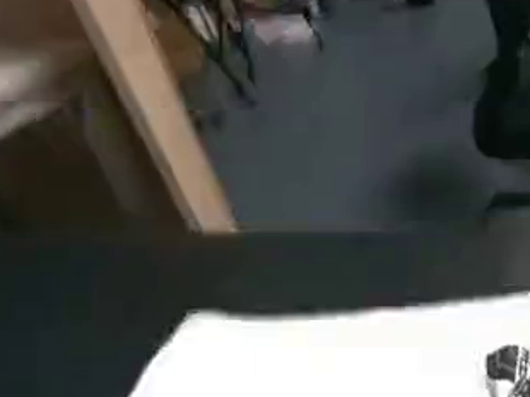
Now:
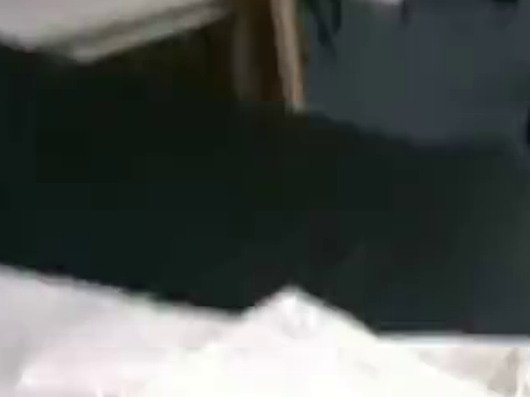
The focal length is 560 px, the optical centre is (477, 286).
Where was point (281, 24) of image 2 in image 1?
[131, 96]
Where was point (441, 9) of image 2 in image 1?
[359, 30]
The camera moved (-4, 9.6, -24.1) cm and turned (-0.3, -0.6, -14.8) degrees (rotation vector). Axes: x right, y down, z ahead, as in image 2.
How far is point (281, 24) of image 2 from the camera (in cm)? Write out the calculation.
Same point in image 1: (131, 96)
Lens distortion: small
With the camera's turn undone = (131, 96) rotated by (0.3, 0.6, 14.8) degrees = (198, 13)
Disparity in x = 198 - 281 = -83 px
Pixels from centre = 198 - 477 = -279 px
Depth = (focal length * move right - pixels from centre * move ahead) / disparity = (560 * (-4) - (-279) * (-24.1)) / (-83) = (-2240 - 6723.9) / (-83) = -8963.9 / (-83) = 108.0 cm
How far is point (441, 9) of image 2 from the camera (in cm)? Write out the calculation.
Same point in image 1: (359, 30)
Lens distortion: small
With the camera's turn undone = (359, 30) rotated by (0.3, 0.6, 14.8) degrees = (434, 6)
Disparity in x = 434 - 441 = -7 px, too small to triangulate
Depth: about 447.1 cm
